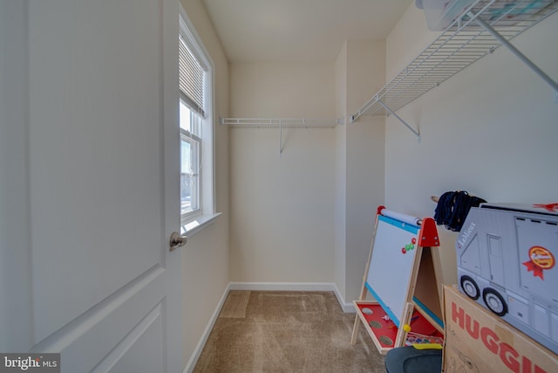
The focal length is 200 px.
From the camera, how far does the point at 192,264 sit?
135 centimetres

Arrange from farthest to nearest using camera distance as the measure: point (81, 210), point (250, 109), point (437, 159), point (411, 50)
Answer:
point (250, 109), point (411, 50), point (437, 159), point (81, 210)

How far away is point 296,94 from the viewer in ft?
7.43

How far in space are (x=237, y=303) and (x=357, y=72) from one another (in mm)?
2626

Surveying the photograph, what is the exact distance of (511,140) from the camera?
2.87 feet

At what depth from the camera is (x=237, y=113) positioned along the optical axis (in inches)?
89.0

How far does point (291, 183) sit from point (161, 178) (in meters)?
1.65

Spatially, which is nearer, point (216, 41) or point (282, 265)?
point (216, 41)

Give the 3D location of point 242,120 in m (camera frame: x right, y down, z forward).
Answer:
(-0.41, -0.75, 2.20)

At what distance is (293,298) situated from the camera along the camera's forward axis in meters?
2.13

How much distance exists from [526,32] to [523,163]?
55 cm

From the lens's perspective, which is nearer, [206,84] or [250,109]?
[206,84]

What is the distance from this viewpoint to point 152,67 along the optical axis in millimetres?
688

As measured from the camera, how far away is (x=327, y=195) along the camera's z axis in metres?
2.28

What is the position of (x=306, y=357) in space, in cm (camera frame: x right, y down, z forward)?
(20, 126, 144)

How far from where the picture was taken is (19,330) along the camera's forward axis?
1.11 feet

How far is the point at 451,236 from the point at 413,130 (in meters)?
0.76

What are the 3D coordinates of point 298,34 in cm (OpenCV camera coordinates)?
(18, -141, 182)

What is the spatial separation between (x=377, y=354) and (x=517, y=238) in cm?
146

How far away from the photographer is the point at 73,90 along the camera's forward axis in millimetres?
432

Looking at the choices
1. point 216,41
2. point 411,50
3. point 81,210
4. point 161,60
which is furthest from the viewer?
point 216,41

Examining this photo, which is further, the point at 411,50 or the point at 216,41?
the point at 216,41

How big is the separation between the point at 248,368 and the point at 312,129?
2196mm
